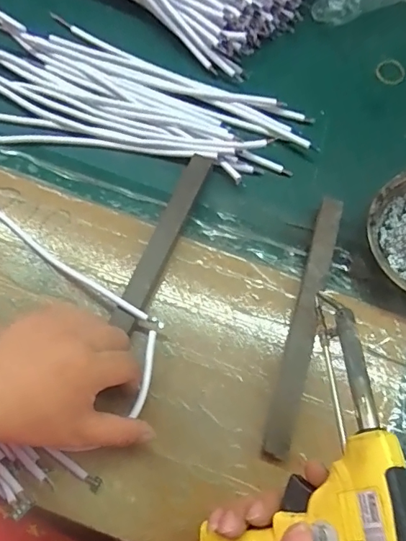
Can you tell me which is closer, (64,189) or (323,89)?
(64,189)

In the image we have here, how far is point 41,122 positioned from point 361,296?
35.4 centimetres

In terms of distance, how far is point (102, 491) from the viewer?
344mm

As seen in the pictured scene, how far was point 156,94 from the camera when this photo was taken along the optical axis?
49.8 cm

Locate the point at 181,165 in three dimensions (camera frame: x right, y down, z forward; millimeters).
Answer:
(-20, -95, 464)

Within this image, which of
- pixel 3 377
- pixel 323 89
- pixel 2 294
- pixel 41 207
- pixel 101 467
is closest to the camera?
pixel 3 377

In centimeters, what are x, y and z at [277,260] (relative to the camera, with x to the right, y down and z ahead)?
(6.9, -0.7, 43.9)

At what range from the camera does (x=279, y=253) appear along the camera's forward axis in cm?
44.2

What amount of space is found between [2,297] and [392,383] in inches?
13.76

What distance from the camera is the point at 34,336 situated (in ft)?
1.012

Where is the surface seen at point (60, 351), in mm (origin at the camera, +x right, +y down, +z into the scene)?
(-94, 55, 305)

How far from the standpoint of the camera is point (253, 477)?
0.348 meters

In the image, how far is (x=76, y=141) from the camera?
1.592 ft

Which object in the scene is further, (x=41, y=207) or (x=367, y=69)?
(x=367, y=69)

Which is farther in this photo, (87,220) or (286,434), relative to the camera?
(87,220)

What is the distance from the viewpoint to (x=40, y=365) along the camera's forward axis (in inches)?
11.73

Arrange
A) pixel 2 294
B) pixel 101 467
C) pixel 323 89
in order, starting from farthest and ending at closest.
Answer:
1. pixel 323 89
2. pixel 2 294
3. pixel 101 467

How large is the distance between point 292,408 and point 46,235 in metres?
0.270

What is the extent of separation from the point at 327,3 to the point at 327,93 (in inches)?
3.85

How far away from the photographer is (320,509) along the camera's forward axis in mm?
260

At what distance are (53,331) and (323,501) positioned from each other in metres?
0.207

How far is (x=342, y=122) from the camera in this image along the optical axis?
0.502 metres

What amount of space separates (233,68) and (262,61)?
0.133ft
